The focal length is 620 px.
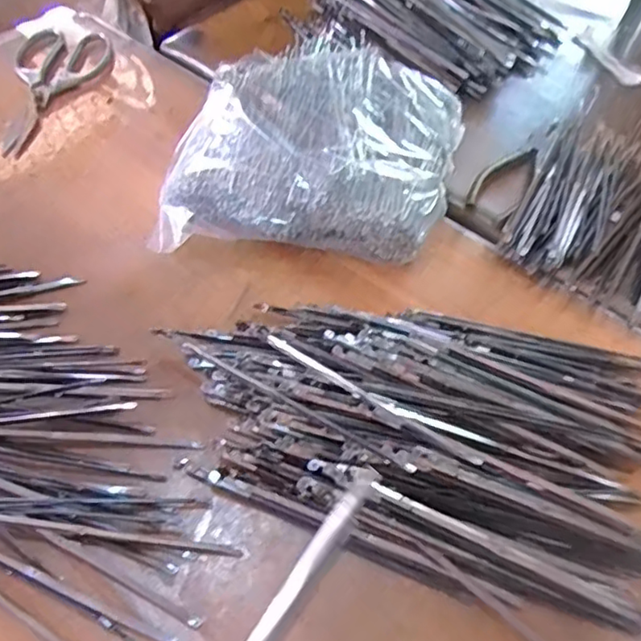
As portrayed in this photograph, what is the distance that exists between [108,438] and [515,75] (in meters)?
0.547

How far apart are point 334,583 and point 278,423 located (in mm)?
96

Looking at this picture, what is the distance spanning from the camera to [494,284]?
0.506m

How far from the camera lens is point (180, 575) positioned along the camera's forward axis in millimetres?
349

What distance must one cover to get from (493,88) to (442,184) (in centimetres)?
18.3

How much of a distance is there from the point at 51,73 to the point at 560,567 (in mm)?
609

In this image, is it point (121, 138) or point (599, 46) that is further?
point (599, 46)

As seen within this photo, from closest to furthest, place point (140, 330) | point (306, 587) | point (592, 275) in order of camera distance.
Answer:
point (306, 587)
point (140, 330)
point (592, 275)

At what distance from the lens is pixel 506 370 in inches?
16.74

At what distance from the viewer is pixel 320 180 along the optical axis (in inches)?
18.45

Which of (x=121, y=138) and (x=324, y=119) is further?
(x=121, y=138)

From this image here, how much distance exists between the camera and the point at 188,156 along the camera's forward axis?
0.501m

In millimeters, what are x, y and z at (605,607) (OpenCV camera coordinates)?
(156, 158, 354)

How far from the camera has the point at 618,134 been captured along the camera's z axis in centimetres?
57.9

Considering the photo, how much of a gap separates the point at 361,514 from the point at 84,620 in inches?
6.34

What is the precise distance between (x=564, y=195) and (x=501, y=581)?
1.057ft

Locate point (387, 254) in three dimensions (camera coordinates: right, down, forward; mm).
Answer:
(53, -53, 495)

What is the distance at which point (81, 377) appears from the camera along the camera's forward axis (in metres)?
0.408

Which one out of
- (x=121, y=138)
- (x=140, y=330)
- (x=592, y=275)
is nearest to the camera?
(x=140, y=330)

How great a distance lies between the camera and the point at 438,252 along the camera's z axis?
51.3 centimetres

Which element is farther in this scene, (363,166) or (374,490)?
(363,166)

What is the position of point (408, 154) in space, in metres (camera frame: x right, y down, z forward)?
(0.071, -0.136, 0.506)

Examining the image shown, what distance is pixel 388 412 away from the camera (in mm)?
382
